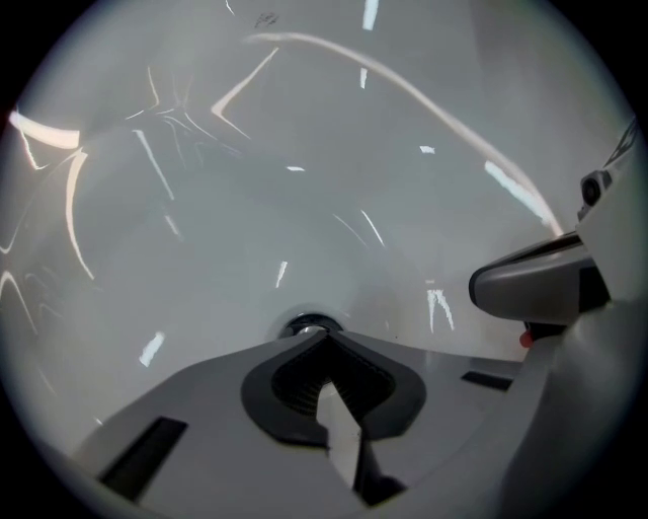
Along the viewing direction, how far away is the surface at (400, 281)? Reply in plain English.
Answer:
The depth of the surface at (400, 281) is 16.1 cm.
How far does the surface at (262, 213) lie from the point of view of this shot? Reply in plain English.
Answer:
Relative to the camera, the surface at (262, 213) sits at a depth of 15.7 cm.
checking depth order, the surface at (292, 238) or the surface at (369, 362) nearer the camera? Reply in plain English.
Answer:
Comparing the surface at (292, 238) with the surface at (369, 362), the nearer to the camera is the surface at (369, 362).
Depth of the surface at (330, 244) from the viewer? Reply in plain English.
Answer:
The surface at (330, 244) lies at roughly 16.5 cm from the camera.
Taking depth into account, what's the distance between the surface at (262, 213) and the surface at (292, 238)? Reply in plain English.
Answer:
As the crow flies, the surface at (262, 213) to the surface at (292, 238) is 4.4 cm.
